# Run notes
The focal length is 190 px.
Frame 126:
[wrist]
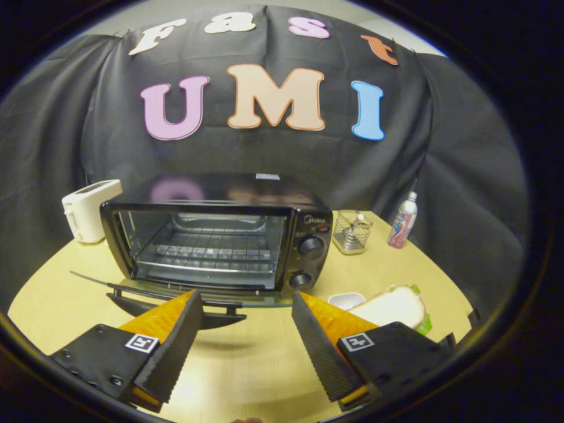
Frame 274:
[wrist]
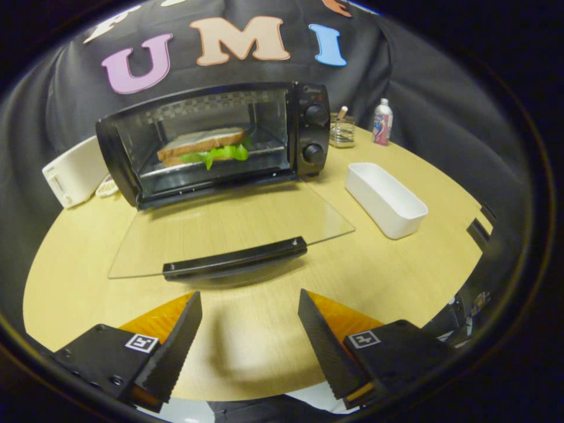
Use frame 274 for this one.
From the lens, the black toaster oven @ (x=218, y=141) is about 251 millimeters away.
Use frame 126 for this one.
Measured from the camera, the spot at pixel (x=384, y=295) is 234 millimeters away.
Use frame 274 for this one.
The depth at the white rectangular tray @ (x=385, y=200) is 233 millimeters.
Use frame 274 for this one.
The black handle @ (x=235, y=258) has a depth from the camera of 156 millimeters.
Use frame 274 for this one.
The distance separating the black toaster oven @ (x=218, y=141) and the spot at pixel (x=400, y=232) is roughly 293 millimeters.
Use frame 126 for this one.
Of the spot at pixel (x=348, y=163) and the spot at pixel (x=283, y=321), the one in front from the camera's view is the spot at pixel (x=283, y=321).
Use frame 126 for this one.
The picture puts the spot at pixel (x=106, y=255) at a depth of 320 millimeters.
